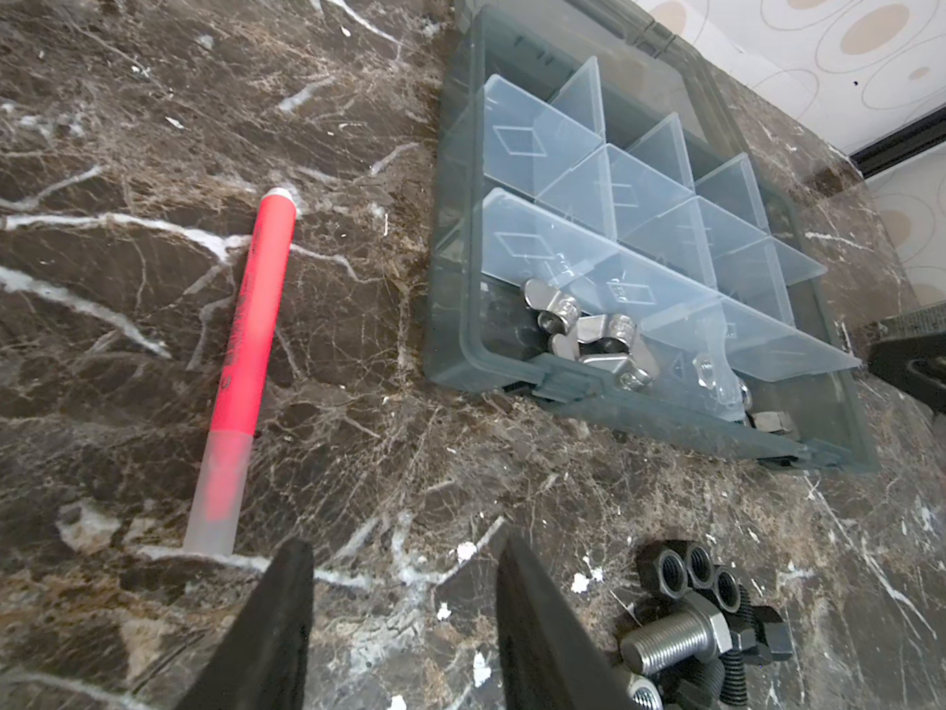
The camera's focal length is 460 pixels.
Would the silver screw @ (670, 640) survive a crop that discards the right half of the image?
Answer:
No.
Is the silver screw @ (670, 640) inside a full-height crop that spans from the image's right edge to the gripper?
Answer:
Yes.
